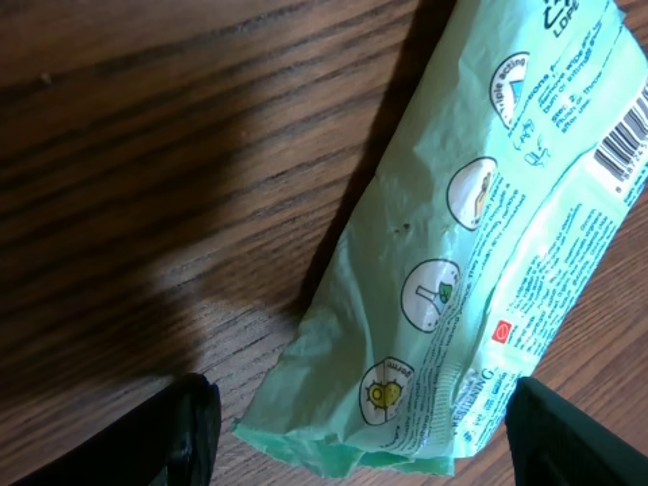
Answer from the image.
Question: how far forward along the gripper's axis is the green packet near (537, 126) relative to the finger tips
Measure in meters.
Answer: Approximately 0.020 meters

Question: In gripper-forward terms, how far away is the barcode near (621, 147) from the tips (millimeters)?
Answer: Approximately 30 millimeters

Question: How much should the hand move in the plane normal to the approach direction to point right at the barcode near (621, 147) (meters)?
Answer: 0.063 meters right, 0.048 meters up

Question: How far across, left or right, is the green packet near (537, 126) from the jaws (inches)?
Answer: 1.5 inches right

